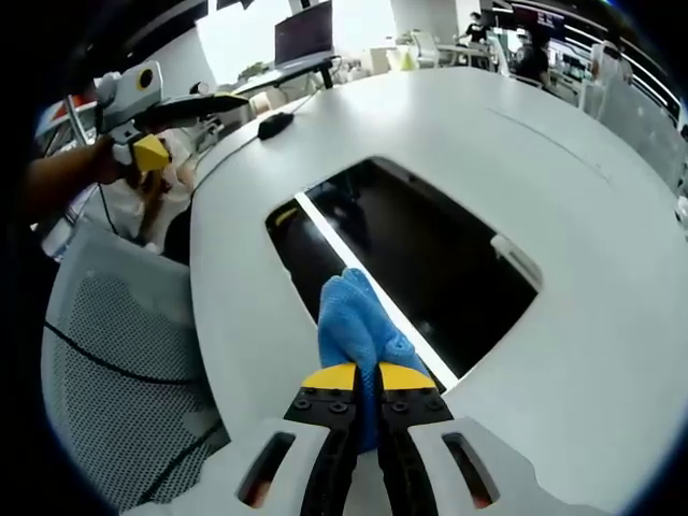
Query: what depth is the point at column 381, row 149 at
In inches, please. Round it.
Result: 11 inches from the camera.
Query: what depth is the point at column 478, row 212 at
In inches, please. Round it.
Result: 7 inches from the camera.
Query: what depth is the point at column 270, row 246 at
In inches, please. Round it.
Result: 8 inches from the camera.
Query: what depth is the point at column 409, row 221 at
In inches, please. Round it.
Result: 7 inches from the camera.
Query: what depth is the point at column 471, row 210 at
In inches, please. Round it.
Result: 7 inches from the camera.
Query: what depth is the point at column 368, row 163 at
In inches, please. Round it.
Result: 10 inches from the camera.
